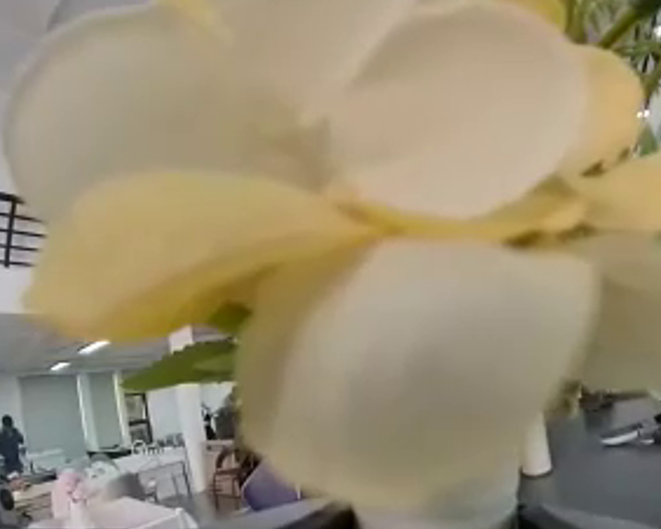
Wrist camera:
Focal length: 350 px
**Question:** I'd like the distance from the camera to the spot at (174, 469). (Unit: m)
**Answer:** About 4.487 m.

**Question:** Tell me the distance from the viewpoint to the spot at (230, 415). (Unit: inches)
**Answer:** About 172.2 in.

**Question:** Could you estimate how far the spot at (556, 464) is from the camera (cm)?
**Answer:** About 251.9 cm.

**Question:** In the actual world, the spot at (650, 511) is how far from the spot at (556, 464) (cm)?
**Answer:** About 133.6 cm.

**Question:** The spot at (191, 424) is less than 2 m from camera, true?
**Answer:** No.

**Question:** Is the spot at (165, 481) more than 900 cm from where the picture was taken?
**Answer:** No.

